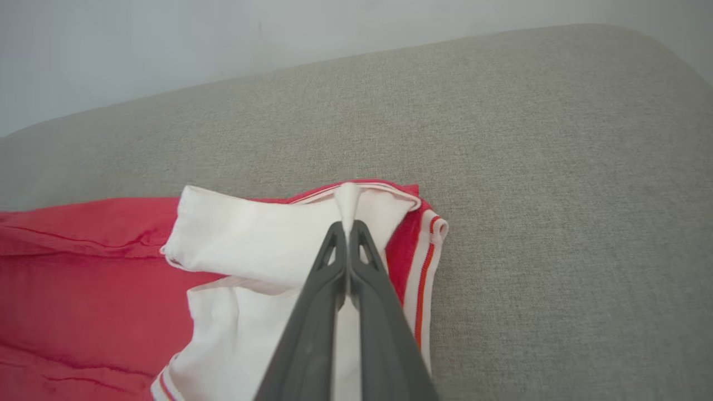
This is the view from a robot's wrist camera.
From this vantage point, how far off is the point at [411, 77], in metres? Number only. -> 0.266
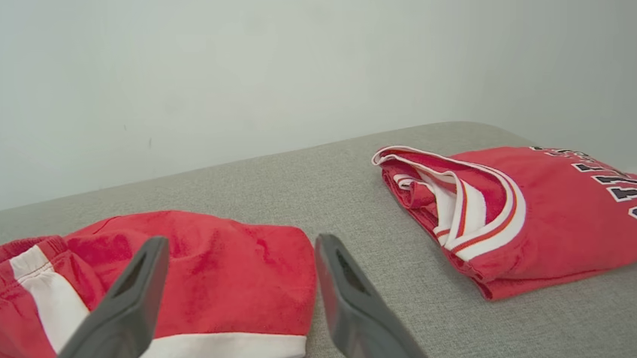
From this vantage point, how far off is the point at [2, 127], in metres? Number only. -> 0.563
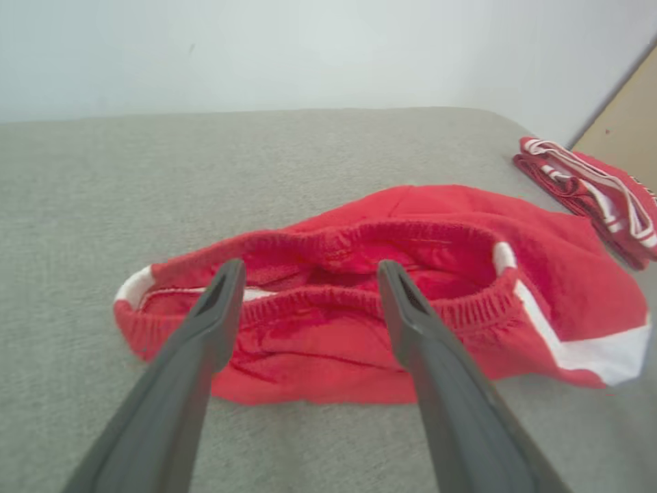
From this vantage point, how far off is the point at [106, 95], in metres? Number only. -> 0.417
